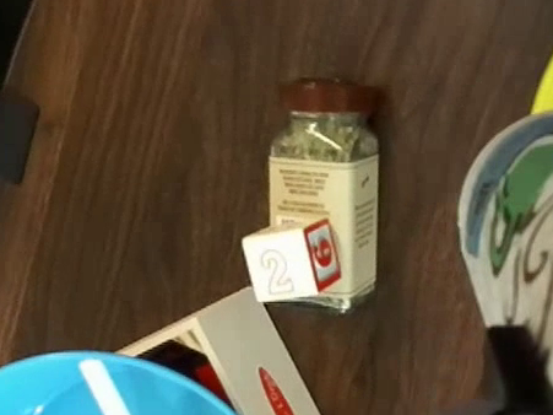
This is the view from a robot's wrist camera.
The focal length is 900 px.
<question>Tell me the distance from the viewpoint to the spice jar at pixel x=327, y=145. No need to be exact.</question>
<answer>About 41 cm</answer>
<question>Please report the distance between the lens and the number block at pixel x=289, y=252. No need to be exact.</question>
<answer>About 39 cm</answer>
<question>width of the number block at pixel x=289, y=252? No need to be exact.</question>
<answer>About 4 cm</answer>
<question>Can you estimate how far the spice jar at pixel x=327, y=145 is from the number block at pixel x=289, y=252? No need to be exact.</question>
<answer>About 5 cm</answer>
